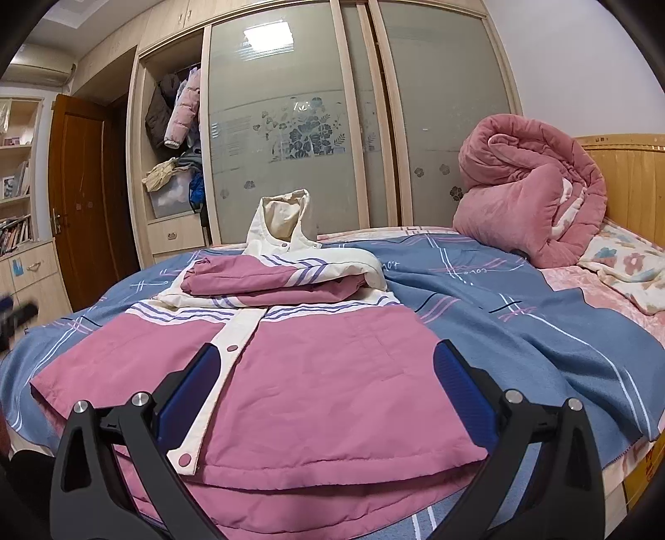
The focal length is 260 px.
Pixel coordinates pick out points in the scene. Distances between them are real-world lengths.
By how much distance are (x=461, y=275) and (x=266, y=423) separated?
51.0 centimetres

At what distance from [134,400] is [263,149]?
1.31 m

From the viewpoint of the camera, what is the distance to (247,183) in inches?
47.64

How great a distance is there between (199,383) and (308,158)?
4.067 feet

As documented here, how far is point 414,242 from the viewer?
852mm

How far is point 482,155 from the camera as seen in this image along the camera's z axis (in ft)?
2.33

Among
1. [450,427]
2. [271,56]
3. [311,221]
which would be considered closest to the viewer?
[450,427]

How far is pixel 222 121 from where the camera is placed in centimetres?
110.5

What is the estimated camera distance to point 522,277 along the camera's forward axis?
457mm

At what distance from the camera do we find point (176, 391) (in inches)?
2.82

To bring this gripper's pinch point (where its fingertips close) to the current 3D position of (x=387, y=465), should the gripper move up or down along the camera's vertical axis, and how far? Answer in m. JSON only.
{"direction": "down", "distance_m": 0.099}

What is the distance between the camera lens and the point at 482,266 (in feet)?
1.85

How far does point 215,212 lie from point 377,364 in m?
1.26

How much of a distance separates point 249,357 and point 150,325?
0.24 metres

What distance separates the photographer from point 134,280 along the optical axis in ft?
2.31

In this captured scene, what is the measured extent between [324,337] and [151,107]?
1.85 meters

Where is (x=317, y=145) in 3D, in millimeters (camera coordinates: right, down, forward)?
(-57, -618, 1151)

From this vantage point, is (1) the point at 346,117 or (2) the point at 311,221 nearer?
(2) the point at 311,221

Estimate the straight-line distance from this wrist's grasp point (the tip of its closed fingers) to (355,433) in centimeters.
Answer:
9.7

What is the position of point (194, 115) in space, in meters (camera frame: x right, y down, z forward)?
(-0.809, -0.937, 1.172)

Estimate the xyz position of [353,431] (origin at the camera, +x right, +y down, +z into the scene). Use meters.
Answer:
(0.019, 0.123, 0.168)

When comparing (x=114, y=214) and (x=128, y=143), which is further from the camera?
(x=114, y=214)

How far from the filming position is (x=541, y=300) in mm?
331

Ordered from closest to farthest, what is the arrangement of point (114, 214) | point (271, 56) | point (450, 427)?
point (450, 427) < point (271, 56) < point (114, 214)

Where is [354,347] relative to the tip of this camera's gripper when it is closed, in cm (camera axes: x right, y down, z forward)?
(2.8, 4.9, 15.2)

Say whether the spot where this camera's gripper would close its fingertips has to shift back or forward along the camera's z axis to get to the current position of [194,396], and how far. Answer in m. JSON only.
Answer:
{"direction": "back", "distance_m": 0.047}

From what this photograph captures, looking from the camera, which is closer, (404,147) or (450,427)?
(450,427)
